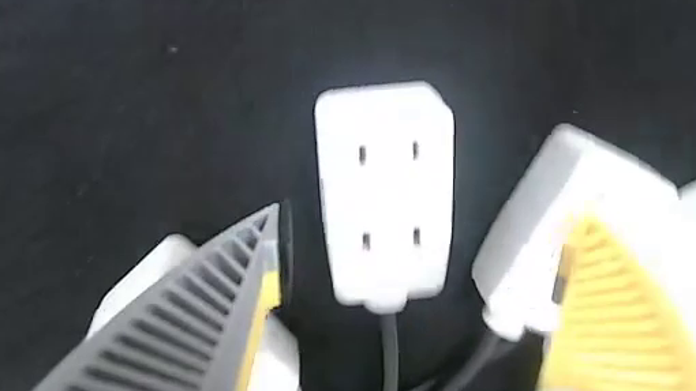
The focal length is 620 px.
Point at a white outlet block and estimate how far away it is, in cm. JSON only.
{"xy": [385, 135], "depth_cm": 13.7}
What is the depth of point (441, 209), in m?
0.145
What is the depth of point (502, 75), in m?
0.152
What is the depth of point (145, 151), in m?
0.148
